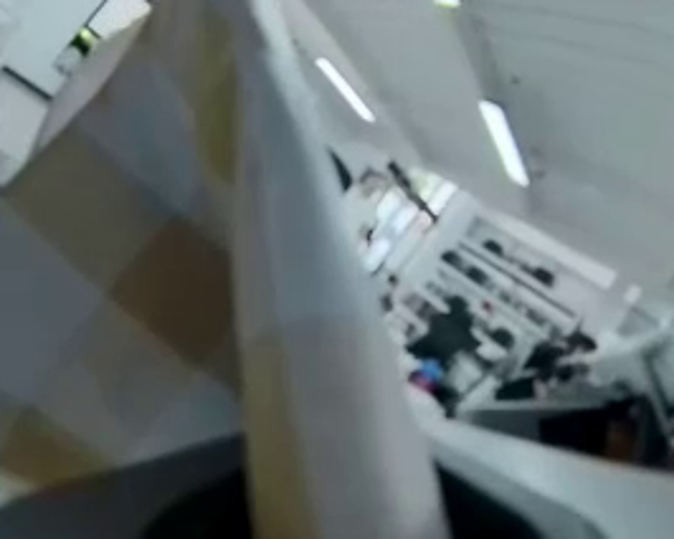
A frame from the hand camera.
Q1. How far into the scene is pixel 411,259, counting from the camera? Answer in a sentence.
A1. The depth of pixel 411,259 is 4743mm.

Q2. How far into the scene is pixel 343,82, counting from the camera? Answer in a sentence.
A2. The depth of pixel 343,82 is 4666mm.

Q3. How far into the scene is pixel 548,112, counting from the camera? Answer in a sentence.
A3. The depth of pixel 548,112 is 2701mm.

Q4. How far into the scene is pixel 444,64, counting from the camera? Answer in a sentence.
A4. The depth of pixel 444,64 is 3128mm.

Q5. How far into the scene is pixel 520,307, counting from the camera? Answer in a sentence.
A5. The depth of pixel 520,307 is 4012mm.

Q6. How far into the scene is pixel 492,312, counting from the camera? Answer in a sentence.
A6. The depth of pixel 492,312 is 4119mm.

